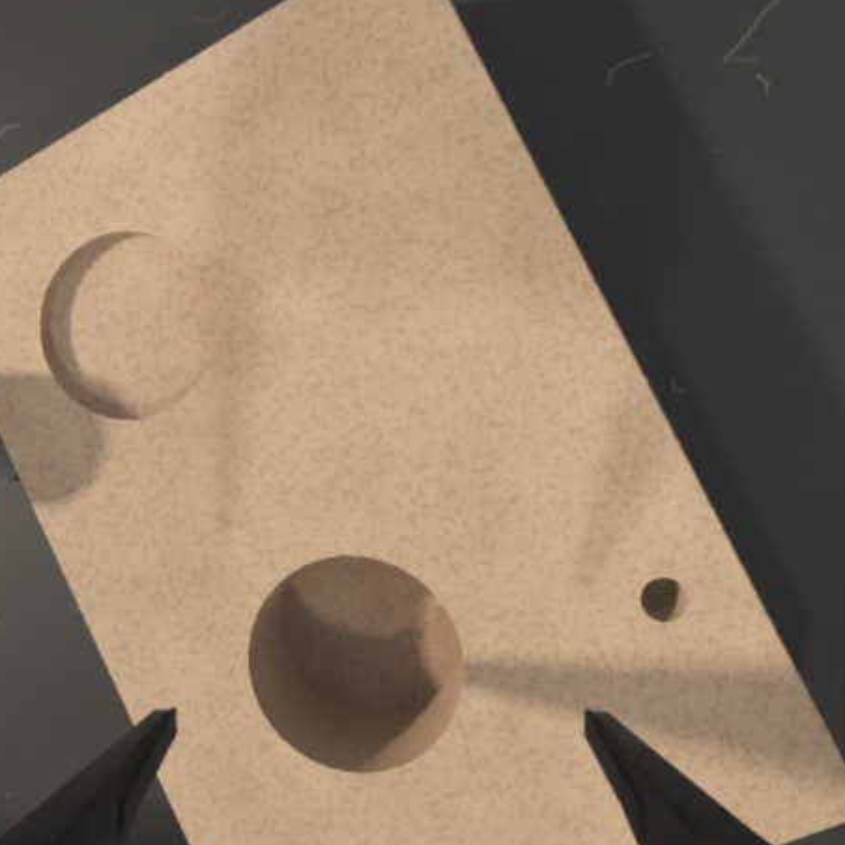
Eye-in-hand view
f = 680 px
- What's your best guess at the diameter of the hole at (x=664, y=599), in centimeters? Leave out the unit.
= 0.9
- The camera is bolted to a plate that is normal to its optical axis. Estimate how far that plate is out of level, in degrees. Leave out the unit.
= 5
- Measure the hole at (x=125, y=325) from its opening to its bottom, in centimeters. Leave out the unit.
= 0.4
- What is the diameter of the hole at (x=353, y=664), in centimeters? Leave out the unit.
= 4.8
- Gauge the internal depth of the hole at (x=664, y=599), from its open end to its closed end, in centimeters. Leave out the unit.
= 0.7
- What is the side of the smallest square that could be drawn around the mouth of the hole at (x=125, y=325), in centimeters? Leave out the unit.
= 4.3
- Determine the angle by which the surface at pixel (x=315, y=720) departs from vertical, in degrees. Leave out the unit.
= 0
